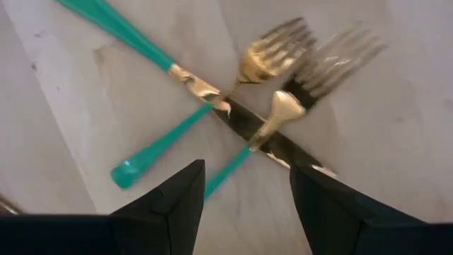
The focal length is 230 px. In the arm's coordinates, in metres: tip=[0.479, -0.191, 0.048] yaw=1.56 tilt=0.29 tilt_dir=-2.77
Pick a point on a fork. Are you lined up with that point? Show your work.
Fork: at (328, 66)
Where the gripper would land: (251, 150)
Gap right in the image ≈ 0.047 m
Gap up in the image ≈ 0.056 m
Image right, in the arm's axes = (cos(yaw), sin(yaw)) = (cos(1.56), sin(1.56)) = (0.011, 1.000)
Image up, in the arm's axes = (-sin(yaw), cos(yaw)) = (-1.000, 0.011)
Move = gap right × image right + gap up × image up = 0.047 × (0.011, 1.000) + 0.056 × (-1.000, 0.011) = (-0.055, 0.048) m
Target = tip + move = (0.479, -0.191) + (-0.055, 0.048) = (0.424, -0.143) m
Distance to move = √((-0.055)² + 0.048²) = 0.073 m
Lined up (within 0.02 m)? 0.073 ≥ 0.02, so no
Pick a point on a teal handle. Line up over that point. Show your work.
Teal handle: at (129, 171)
Where the gripper would land: (251, 150)
Gap right in the image ≈ -0.087 m
Gap up in the image ≈ -0.016 m
Image right, in the arm's axes = (cos(yaw), sin(yaw)) = (cos(1.56), sin(1.56)) = (0.011, 1.000)
Image up, in the arm's axes = (-sin(yaw), cos(yaw)) = (-1.000, 0.011)
Move = gap right × image right + gap up × image up = -0.087 × (0.011, 1.000) + (-0.016) × (-1.000, 0.011) = (0.015, -0.087) m
Target = tip + move = (0.479, -0.191) + (0.015, -0.087) = (0.494, -0.278) m
Distance to move = √(0.015² + (-0.087)²) = 0.088 m
Lined up before the move (within 0.02 m)? 0.088 ≥ 0.02, so no
